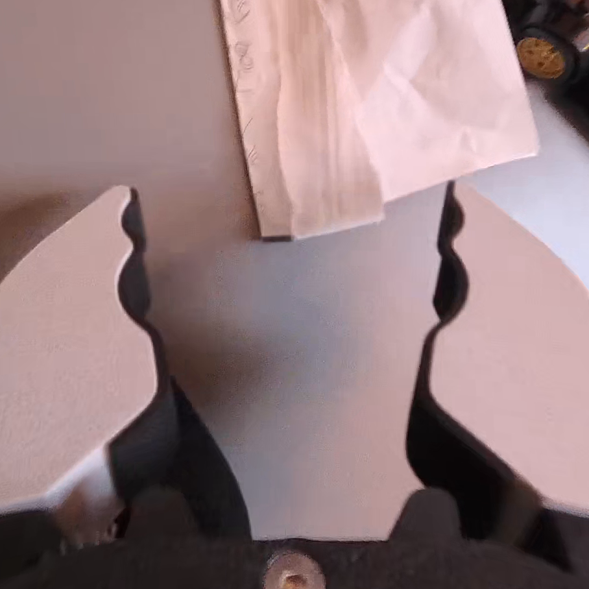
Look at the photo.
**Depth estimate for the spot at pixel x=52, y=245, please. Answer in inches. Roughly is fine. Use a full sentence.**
From where the picture was taken, the spot at pixel x=52, y=245 is about 4 inches away.

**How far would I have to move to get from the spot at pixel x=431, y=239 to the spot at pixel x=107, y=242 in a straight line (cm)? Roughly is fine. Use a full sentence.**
A straight line from the spot at pixel x=431, y=239 to the spot at pixel x=107, y=242 would be 12 centimetres long.

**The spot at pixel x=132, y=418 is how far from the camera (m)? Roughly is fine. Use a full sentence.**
The camera sees the spot at pixel x=132, y=418 at a depth of 0.07 metres.

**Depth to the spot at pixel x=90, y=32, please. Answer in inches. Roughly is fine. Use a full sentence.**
Relative to the camera, the spot at pixel x=90, y=32 sits at a depth of 6 inches.

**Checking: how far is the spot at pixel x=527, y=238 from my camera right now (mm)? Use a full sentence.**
Measured from the camera, the spot at pixel x=527, y=238 is 104 millimetres away.

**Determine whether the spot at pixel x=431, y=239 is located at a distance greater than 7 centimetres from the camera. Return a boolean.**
True

